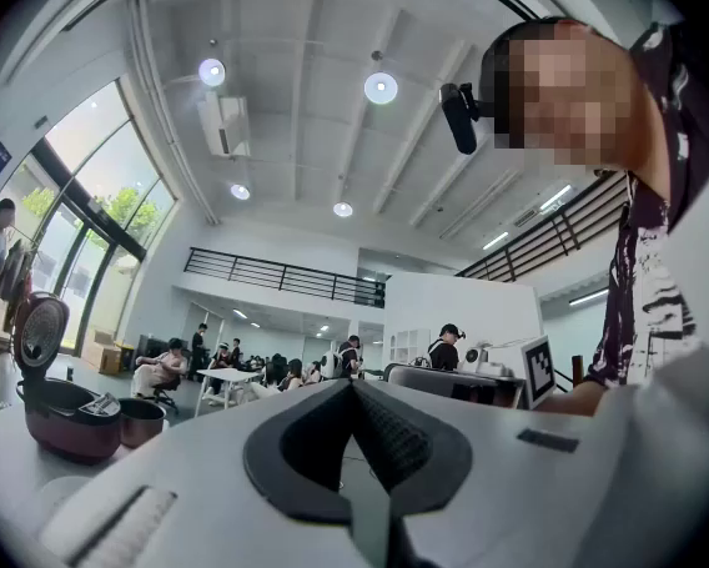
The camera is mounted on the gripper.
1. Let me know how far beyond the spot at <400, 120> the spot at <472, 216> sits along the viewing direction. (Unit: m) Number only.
1.97
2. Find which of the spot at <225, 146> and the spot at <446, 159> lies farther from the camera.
spot at <446, 159>
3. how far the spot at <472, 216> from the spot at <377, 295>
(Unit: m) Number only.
4.22
